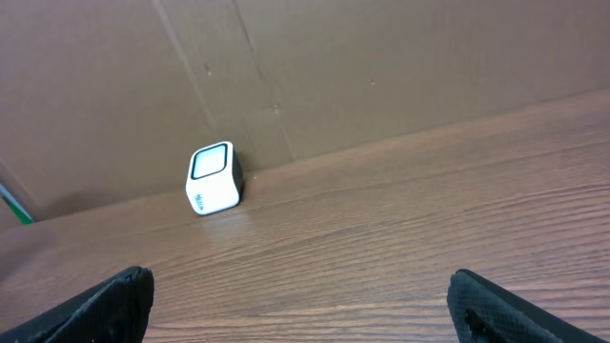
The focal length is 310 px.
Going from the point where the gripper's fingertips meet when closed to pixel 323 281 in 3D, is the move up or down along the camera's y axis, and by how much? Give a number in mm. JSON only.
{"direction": "down", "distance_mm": 87}

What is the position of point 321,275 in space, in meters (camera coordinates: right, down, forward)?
(0.022, 0.119, 0.347)

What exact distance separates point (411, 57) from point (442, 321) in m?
0.427

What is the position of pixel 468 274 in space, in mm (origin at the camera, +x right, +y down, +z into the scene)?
(46, 29, 85)

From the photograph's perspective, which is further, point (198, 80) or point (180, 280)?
point (198, 80)

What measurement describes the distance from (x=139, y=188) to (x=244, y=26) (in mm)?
482

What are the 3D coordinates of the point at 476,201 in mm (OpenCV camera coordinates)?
(211, 38, 373)

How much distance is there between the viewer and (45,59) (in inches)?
25.08

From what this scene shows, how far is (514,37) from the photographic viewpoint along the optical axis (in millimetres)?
492

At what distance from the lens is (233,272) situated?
0.400m

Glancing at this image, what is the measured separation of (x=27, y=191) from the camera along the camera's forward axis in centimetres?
83.6

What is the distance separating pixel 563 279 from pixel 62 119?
0.917 m

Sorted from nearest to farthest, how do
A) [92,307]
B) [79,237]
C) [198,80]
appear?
[92,307], [198,80], [79,237]

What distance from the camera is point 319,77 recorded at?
0.571 metres

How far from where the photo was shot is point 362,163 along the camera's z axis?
55.4 cm

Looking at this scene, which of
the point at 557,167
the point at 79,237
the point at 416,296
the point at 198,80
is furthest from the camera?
the point at 79,237

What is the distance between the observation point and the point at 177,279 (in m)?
0.423

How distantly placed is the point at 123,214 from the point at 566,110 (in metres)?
0.881

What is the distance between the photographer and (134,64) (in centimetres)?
61.2

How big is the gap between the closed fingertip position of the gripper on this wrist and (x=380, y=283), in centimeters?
24.5

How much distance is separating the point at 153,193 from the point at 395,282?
0.644 meters

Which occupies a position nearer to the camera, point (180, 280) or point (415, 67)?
point (180, 280)

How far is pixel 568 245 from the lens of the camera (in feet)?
0.929

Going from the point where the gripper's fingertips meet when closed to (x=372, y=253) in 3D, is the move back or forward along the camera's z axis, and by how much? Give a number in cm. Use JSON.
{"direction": "forward", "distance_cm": 25.7}

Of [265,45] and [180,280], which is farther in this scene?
[265,45]

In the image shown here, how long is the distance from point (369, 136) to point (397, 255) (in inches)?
12.50

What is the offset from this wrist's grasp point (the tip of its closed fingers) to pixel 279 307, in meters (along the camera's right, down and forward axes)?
(-0.024, 0.110, 0.231)
